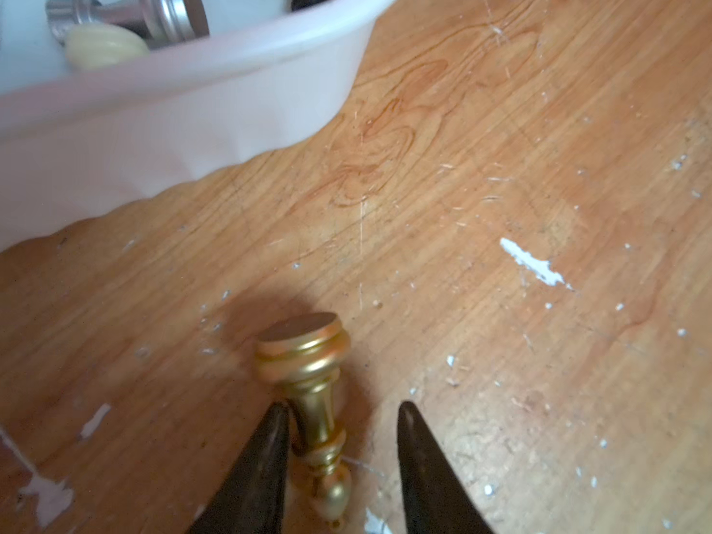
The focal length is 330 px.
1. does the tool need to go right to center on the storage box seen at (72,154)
nope
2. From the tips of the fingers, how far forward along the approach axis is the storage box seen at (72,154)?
0.7cm
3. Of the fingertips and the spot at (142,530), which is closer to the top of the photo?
the fingertips
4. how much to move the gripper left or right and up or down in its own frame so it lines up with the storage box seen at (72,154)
left 5.8cm, up 7.1cm
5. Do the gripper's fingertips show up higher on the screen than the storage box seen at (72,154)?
nope
